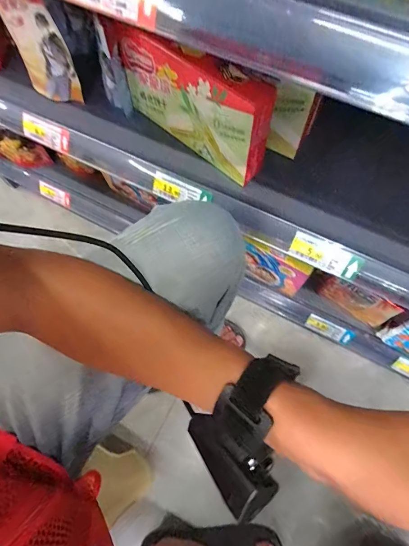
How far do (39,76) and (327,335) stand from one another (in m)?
0.70

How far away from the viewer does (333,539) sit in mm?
660

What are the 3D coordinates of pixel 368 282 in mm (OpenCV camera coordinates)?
(222, 13, 454)

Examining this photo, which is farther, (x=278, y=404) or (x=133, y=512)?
(x=133, y=512)

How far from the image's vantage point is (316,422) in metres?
0.19

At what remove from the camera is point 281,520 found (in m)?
0.69

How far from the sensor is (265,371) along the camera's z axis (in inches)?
8.24

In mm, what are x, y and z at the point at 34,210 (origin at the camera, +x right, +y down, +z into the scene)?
(-490, -178, 963)

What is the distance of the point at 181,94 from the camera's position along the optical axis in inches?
16.66

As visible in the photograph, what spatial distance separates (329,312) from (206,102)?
0.48 metres

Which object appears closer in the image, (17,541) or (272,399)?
(272,399)

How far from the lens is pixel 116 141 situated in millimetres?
560

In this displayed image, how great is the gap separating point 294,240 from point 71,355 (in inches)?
12.55

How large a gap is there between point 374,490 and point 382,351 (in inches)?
22.04

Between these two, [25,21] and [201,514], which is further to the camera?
[201,514]

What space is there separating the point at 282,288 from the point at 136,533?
1.851ft

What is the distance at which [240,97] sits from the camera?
366mm

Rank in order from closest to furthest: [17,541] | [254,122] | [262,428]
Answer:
[262,428] → [17,541] → [254,122]

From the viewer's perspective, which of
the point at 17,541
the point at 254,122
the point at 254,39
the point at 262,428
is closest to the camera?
the point at 262,428

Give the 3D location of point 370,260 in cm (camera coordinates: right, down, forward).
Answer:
(21.7, -1.6, 43.5)

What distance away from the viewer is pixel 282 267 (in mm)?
609

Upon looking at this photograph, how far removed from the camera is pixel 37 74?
52.0cm

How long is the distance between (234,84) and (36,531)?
480 mm
